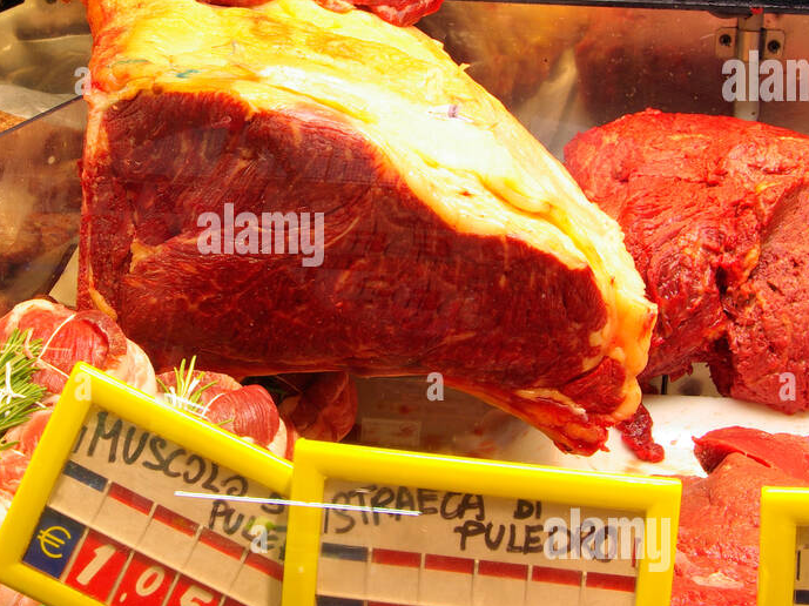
(1) For this photo, is the yellow price sign frame near x=472, y=486 or the raw meat cut near x=341, y=211 closer to the camera? Return JSON.
Solution: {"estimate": "yellow price sign frame"}
(2) Does the rosemary sprig near x=5, y=386 fall at a range of less than 2 m from the camera? Return JSON.
Solution: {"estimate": true}
(3) What is the distance between the camera and the point at x=725, y=532 in metres? Return JSON.
Solution: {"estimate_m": 0.755}
(4) Find out if the point at x=795, y=592 is farther than 1 m from the camera
Return JSON.
Solution: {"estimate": false}
(5) distance the raw meat cut near x=341, y=211 and the rosemary sprig near x=5, y=386
(in metres) Return JSON.
Solution: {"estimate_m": 0.209}
